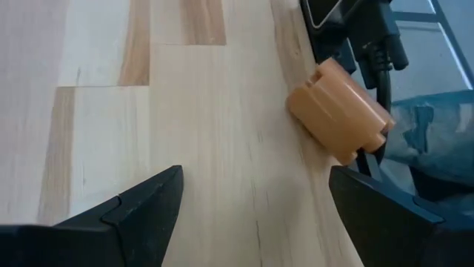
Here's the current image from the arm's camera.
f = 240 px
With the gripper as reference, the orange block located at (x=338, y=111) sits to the right.
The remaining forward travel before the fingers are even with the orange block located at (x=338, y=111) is 1.4 cm.
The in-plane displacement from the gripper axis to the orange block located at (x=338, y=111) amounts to 3.7 cm right and 2.7 cm up.
